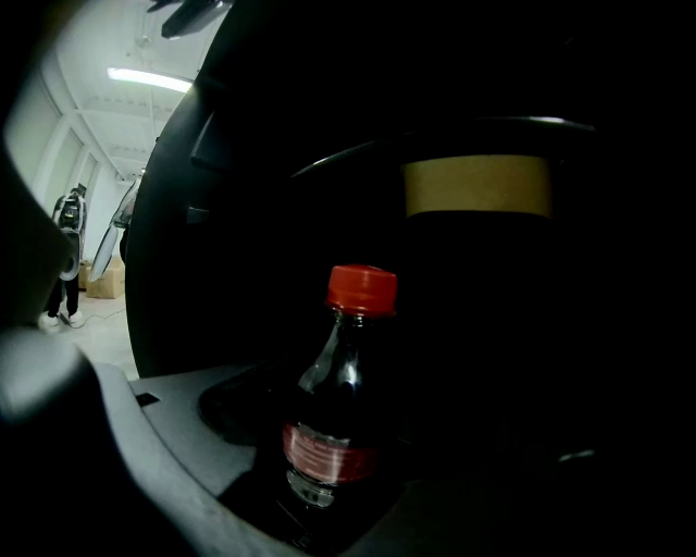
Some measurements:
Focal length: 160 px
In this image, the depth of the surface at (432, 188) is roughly 98 millimeters.
